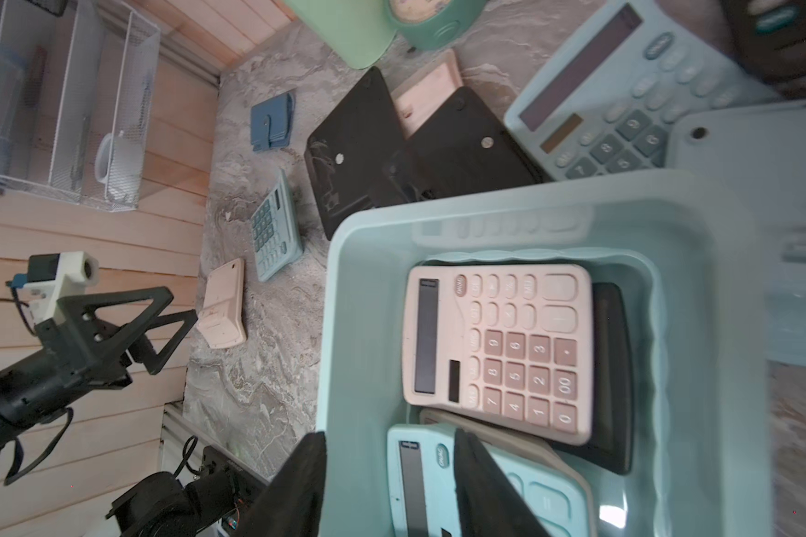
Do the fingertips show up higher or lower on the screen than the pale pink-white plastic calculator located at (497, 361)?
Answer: Lower.
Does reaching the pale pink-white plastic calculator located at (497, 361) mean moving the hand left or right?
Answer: right
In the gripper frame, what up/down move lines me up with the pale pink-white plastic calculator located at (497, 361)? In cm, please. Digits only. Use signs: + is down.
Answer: 8
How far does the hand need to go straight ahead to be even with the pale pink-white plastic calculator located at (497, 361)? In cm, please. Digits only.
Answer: 13
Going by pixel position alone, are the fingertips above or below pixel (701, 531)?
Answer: Above.
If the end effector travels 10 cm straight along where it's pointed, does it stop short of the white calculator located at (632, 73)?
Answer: Yes.
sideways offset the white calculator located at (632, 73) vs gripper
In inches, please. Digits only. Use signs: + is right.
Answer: 7
